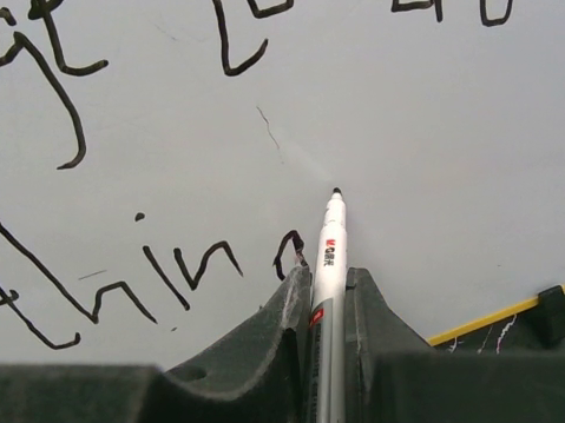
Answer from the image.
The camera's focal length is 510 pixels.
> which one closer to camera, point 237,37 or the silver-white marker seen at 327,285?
the silver-white marker seen at 327,285
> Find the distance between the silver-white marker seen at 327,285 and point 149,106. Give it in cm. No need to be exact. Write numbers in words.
nine centimetres
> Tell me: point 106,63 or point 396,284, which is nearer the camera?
point 106,63
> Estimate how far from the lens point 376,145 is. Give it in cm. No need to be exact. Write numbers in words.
twenty centimetres
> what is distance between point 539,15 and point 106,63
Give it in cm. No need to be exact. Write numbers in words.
sixteen centimetres
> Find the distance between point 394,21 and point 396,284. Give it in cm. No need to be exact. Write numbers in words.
twelve centimetres
